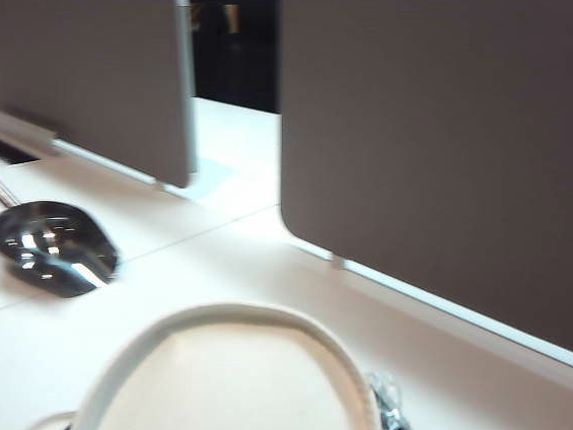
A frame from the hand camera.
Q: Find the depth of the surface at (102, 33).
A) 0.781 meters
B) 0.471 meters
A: A
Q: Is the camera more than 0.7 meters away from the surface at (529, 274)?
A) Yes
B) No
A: B
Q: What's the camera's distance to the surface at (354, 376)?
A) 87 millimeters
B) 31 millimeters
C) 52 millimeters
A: A
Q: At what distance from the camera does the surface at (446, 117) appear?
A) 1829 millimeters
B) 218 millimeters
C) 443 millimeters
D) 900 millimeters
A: C
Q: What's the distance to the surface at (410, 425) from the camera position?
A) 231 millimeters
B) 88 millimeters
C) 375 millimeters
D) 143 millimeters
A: C
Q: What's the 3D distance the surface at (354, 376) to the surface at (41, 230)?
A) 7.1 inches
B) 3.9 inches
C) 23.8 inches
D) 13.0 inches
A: C
